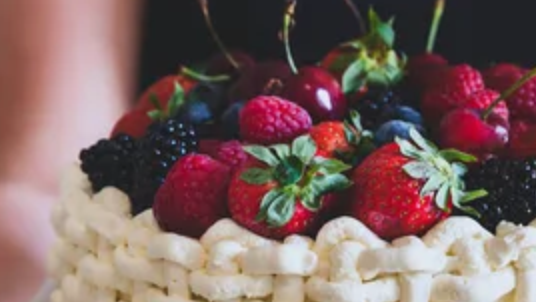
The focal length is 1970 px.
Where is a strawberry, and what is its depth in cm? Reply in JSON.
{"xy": [409, 187], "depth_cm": 63.1}
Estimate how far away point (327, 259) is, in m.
0.635
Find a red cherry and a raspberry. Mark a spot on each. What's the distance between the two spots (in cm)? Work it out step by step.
Red cherry: at (477, 127), depth ≈ 66.7 cm
Raspberry: at (193, 195), depth ≈ 64.5 cm
Difference in the image plane ≈ 9.7 cm
Depth difference = 66.7 - 64.5 = 2.2 cm
Straight-line distance = √(difference in the image plane² + depth difference²) = √(9.7² + 2.2²) = 9.9 cm
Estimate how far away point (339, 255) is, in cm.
62.8
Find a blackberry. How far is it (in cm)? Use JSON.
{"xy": [521, 189], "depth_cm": 64.5}
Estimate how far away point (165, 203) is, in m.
0.652
